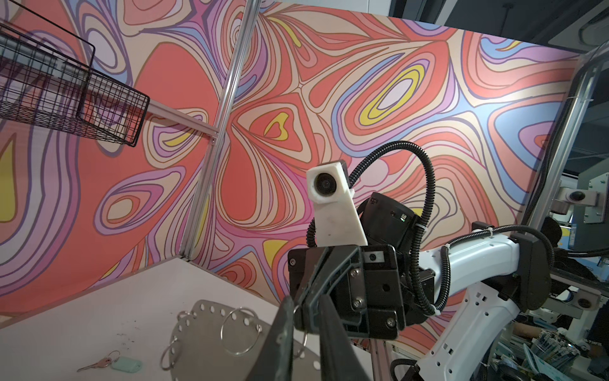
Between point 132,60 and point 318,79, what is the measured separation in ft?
1.685

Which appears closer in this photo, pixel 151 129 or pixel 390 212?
pixel 390 212

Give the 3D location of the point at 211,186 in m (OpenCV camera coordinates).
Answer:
(-0.370, -0.002, 0.829)

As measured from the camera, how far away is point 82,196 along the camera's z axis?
1.579 ft

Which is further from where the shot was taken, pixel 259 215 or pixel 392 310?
pixel 259 215

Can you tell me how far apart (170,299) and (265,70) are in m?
0.744

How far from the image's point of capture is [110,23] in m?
0.444

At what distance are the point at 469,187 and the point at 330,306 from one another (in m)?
0.732

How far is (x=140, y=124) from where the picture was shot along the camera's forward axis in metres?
0.369

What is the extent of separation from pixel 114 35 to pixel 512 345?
1.417 m

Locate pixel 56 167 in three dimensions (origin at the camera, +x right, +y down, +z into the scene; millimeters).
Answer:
(-505, -38, 429)

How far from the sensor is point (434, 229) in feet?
2.149

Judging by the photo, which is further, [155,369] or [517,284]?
[155,369]

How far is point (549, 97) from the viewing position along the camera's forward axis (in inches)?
23.38

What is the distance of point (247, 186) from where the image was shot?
79.2 centimetres

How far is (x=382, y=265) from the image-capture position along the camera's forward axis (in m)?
0.191

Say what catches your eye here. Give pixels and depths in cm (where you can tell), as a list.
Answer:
- mint tag (129, 365): 39.1 cm
- grey plate (204, 329)

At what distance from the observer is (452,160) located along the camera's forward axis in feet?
2.114
